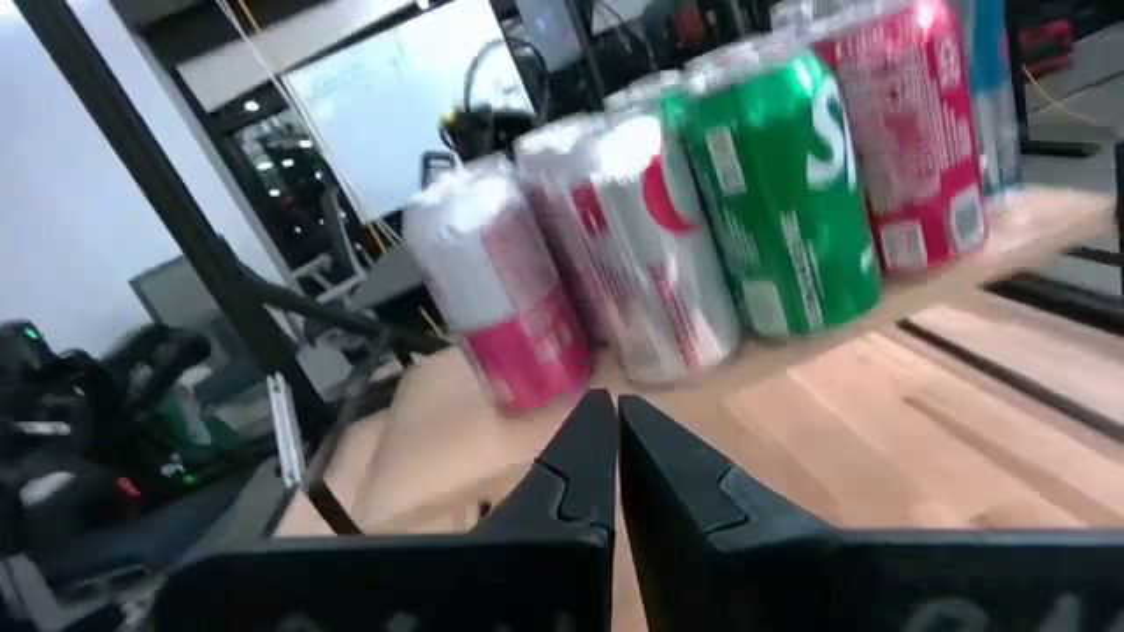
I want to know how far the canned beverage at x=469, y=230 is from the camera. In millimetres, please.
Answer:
The canned beverage at x=469, y=230 sits about 266 mm away.
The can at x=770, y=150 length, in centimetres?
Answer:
About 12.5 cm, I think.
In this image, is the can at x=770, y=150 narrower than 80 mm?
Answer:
yes
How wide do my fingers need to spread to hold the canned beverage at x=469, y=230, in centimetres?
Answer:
Maybe 6.1 cm.
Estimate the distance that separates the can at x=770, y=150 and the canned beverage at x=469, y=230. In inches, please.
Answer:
Roughly 5.3 in.
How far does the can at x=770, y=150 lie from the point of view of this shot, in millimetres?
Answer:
Roughly 222 mm from the viewpoint.
